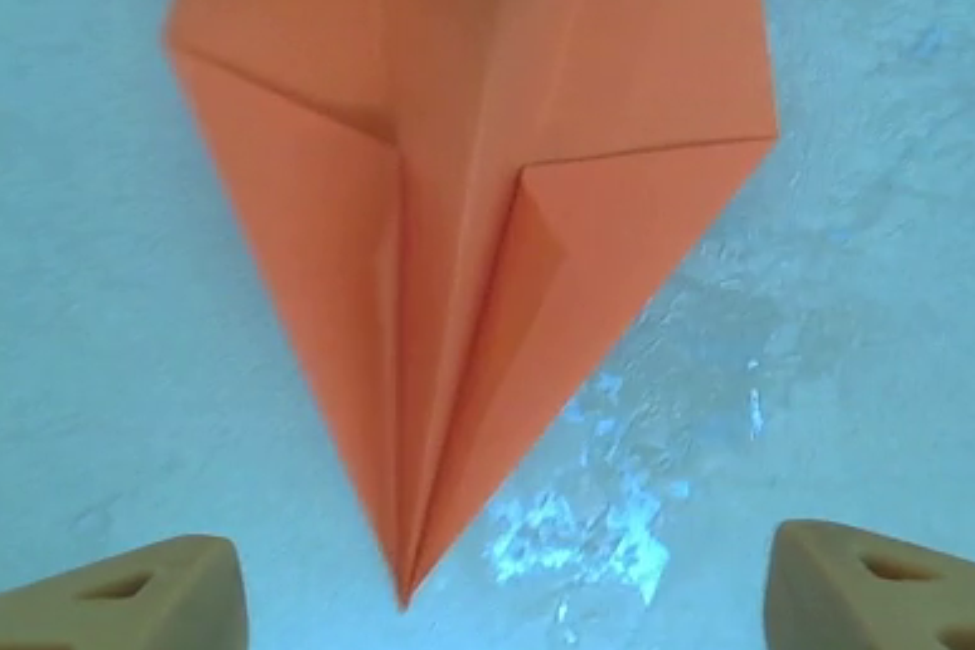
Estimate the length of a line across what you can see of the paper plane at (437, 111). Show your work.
Real size ≈ 12.6 cm
Endpoints: (169, 20), (722, 208)
Size in pixels = √((722 − 169)² + (208 − 20)²) = 584 px
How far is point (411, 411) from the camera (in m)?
0.210
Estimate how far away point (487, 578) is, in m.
0.229
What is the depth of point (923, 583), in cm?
7.7
